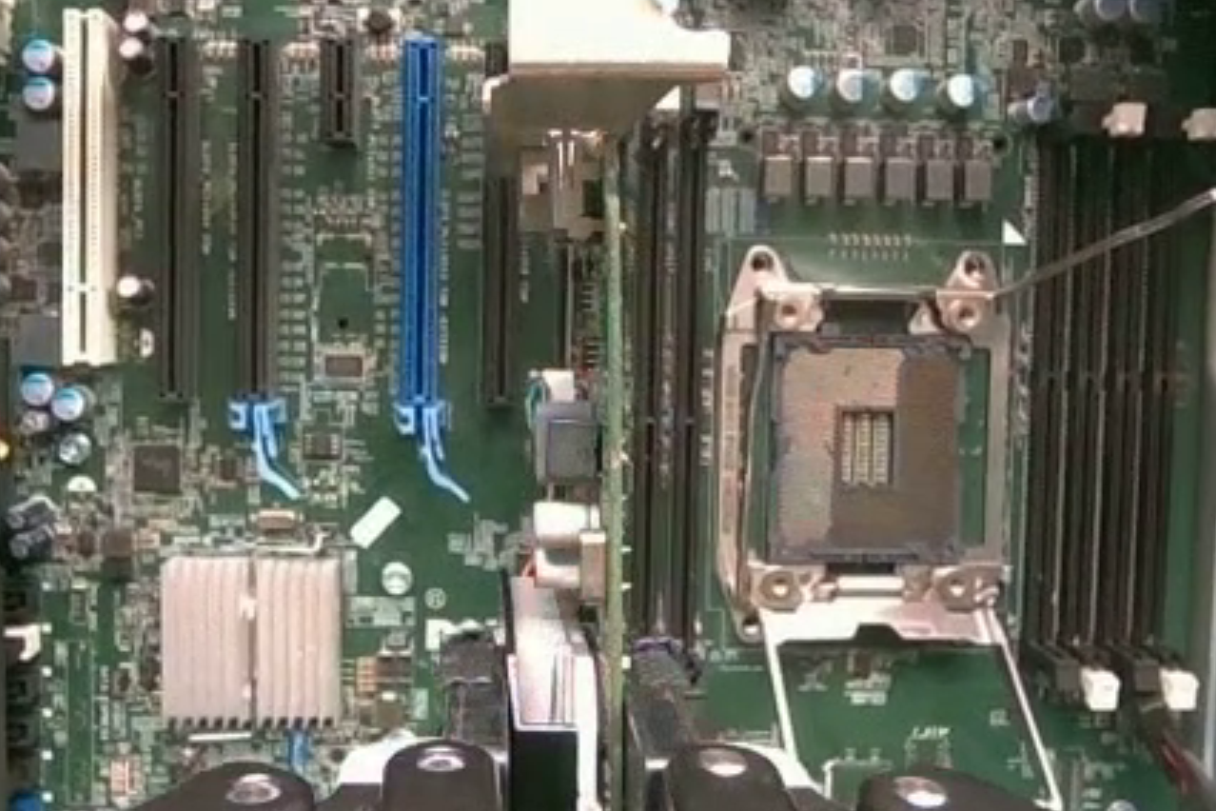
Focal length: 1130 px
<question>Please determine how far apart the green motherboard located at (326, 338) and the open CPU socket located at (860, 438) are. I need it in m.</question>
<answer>The distance is about 0.140 metres.</answer>
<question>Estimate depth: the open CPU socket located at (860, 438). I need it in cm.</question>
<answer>Roughly 29.0 centimetres.</answer>
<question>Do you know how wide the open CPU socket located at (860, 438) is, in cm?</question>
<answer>I'd estimate 7.7 centimetres.</answer>
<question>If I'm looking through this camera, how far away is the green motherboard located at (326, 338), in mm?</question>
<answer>Approximately 286 millimetres.</answer>
